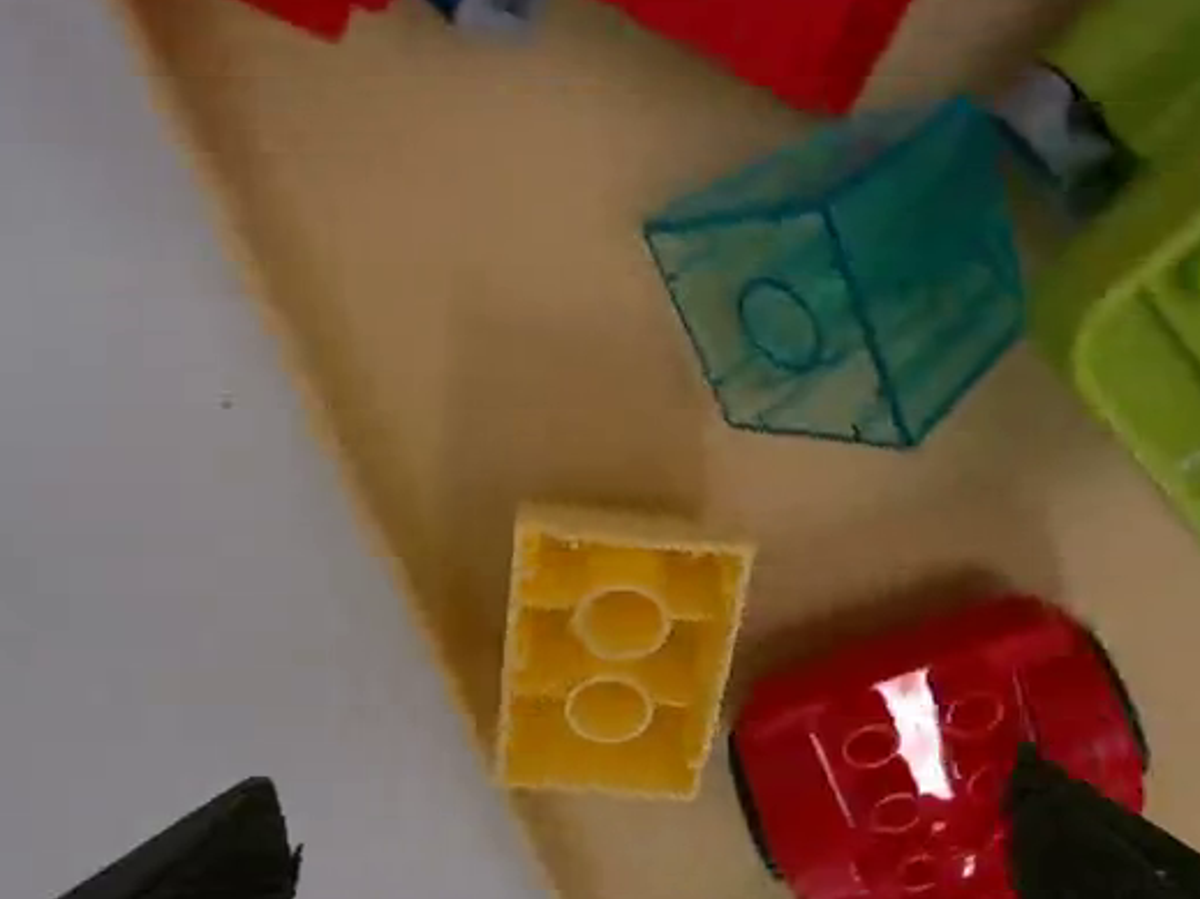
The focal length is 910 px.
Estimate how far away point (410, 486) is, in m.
0.14
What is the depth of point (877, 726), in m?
0.14
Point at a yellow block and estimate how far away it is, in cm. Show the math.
Location: (627, 604)
Opposite edges: (508, 644), (729, 662)
Size in pixels = sqrt((729 - 508)^2 + (662 - 644)^2) = 222 px
Actual size: about 3.2 cm
Depth = focal length * actual size / size in pixels = 910 * 3.2 / 222 = 13.1 cm
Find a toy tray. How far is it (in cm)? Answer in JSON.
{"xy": [431, 192], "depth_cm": 12.3}
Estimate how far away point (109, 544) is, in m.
0.15
